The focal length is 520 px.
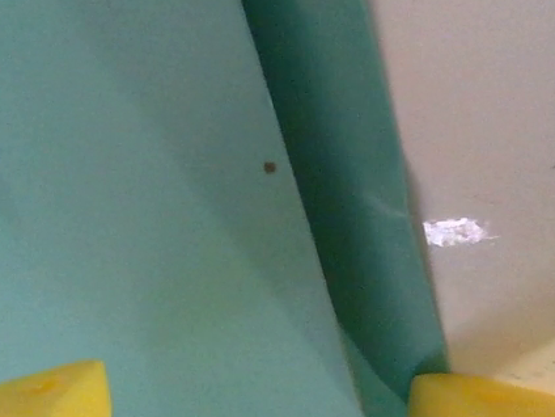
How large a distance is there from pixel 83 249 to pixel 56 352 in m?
0.031

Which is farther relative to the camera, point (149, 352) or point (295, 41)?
point (149, 352)

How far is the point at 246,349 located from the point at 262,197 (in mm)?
33

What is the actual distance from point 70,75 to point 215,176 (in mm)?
29

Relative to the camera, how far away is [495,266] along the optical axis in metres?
0.071

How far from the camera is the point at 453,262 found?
74 millimetres

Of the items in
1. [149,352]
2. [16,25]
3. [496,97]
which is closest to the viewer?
[496,97]

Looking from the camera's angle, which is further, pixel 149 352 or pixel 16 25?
pixel 149 352

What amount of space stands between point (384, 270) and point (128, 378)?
65 mm

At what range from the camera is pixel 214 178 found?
84mm

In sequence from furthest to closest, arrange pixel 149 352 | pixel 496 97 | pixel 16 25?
pixel 149 352 > pixel 16 25 > pixel 496 97

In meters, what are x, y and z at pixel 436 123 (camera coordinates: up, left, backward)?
(0.010, -0.019, -0.063)

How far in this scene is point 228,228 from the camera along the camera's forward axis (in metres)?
0.088

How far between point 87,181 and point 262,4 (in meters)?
0.046

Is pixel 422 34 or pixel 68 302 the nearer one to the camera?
pixel 422 34

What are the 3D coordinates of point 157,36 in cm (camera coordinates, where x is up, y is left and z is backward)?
(2.6, 1.8, -7.6)

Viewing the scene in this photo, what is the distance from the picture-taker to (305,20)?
0.065m

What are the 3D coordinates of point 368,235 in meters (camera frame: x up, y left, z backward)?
(-0.004, -0.014, -0.078)

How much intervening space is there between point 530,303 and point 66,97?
0.257 feet

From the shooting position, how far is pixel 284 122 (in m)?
0.075

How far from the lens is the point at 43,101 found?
87 mm

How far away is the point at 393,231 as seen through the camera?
7.5 cm

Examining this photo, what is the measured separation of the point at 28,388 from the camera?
7.9cm
